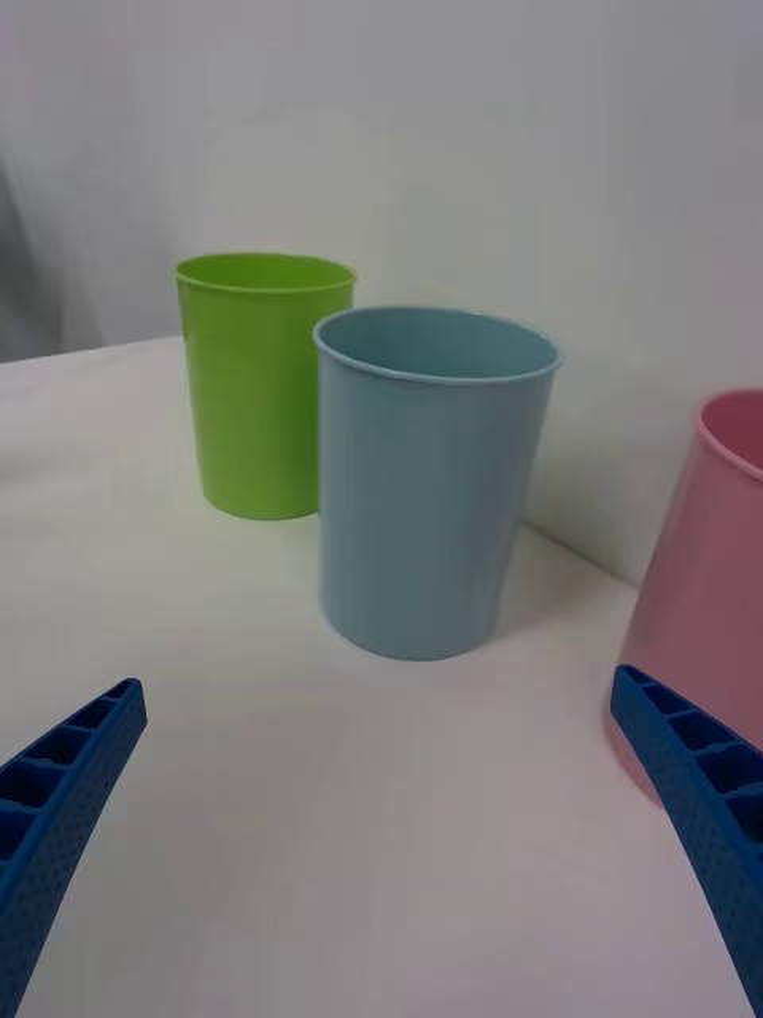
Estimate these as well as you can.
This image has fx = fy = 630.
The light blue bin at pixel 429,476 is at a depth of 38.5 centimeters.
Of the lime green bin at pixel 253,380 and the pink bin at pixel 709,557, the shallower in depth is the pink bin.
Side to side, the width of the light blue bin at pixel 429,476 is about 14.4 centimeters.
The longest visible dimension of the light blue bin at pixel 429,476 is 26.9 centimeters.
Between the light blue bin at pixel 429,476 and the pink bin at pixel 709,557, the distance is 16.0 centimeters.
